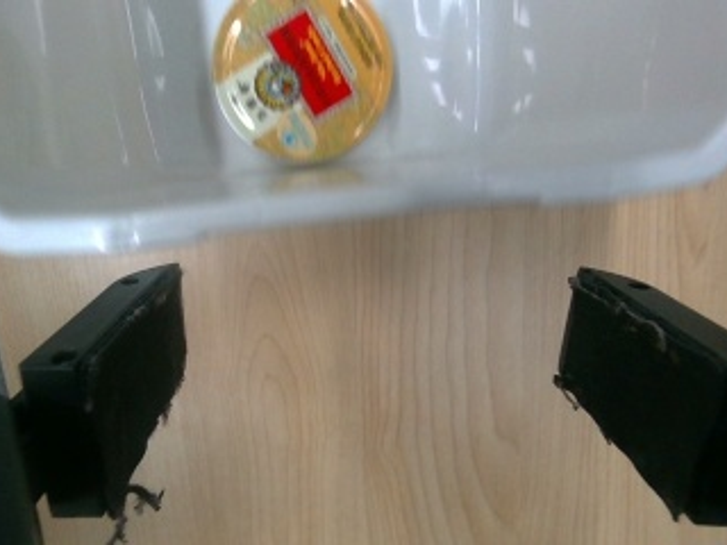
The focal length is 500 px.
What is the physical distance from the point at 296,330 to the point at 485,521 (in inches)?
6.21

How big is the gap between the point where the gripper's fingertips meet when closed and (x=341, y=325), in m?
0.133

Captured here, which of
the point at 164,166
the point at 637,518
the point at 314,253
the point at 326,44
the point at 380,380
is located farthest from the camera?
the point at 637,518

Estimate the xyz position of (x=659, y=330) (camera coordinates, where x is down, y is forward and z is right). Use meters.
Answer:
(0.009, 0.078, 0.045)

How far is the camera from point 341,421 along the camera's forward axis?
0.256 m

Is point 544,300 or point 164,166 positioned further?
point 544,300

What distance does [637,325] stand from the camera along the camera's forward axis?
0.269ft

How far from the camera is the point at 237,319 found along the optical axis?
0.235 metres

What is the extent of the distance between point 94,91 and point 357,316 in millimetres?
153

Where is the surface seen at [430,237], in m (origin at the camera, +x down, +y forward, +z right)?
(-0.017, 0.241, 0.032)

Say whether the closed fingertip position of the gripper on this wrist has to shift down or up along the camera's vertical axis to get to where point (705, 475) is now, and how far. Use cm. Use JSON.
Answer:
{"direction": "down", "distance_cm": 2.2}

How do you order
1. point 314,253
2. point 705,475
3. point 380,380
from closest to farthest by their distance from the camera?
point 705,475 → point 314,253 → point 380,380

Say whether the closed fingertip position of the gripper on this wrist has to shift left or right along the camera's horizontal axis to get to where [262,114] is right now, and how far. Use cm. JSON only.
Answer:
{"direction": "left", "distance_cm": 3.9}

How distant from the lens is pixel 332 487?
0.866ft

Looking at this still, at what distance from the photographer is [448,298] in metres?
0.250

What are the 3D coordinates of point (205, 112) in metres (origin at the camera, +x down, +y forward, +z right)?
(-0.070, 0.210, -0.069)

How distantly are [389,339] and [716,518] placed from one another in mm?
179

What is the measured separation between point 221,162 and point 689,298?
248 millimetres

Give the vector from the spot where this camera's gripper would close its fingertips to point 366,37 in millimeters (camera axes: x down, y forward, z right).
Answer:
(-96, 75, 1)

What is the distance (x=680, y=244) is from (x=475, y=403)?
0.132 meters

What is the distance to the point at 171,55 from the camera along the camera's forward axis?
0.203 metres

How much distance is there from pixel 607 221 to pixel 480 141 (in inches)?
3.17

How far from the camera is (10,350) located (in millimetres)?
220

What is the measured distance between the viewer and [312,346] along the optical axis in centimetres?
24.4

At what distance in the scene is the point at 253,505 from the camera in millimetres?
259

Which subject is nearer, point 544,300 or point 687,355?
point 687,355

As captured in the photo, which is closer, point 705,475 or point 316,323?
point 705,475
